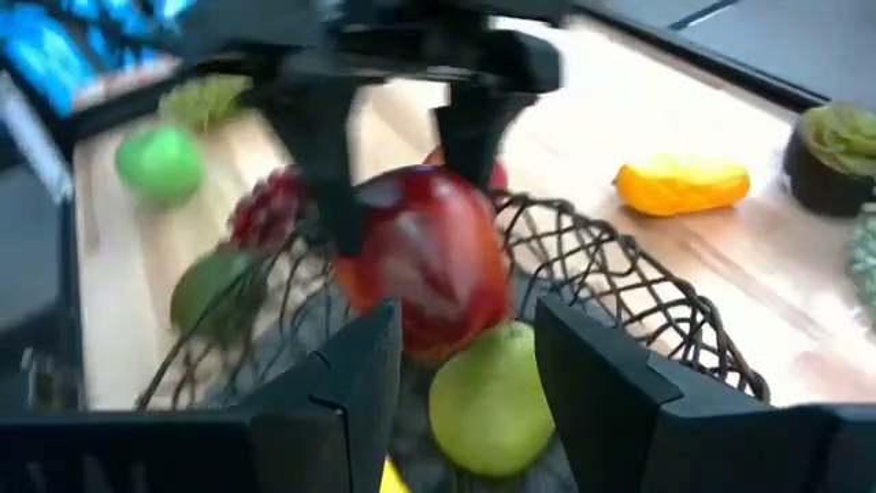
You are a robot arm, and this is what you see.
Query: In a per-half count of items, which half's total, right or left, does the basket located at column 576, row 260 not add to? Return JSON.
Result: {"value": "left"}
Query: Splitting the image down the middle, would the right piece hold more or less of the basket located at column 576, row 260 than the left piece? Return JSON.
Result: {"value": "more"}
